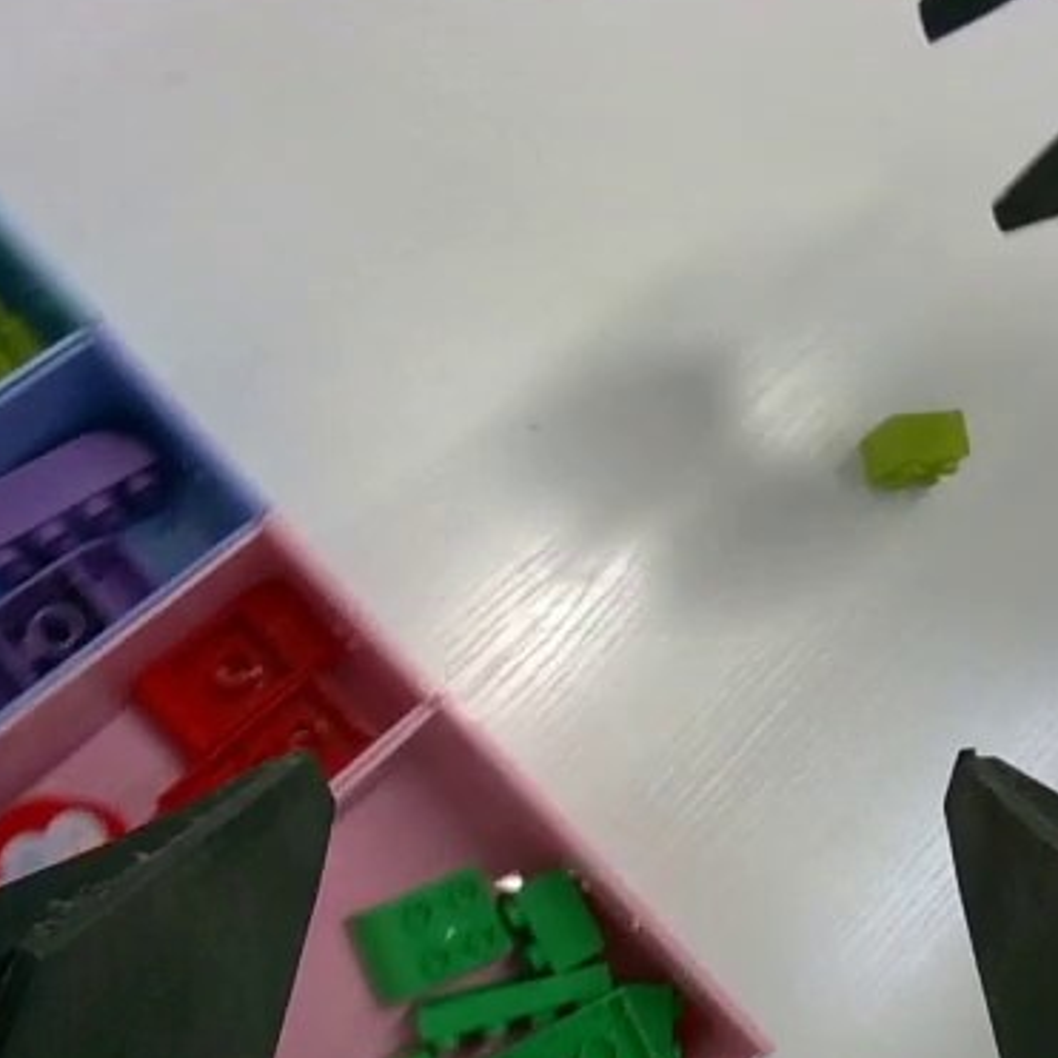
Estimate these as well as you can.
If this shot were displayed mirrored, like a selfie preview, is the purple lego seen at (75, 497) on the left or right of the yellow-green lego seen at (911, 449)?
Right.
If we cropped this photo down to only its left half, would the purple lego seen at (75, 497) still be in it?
Yes.
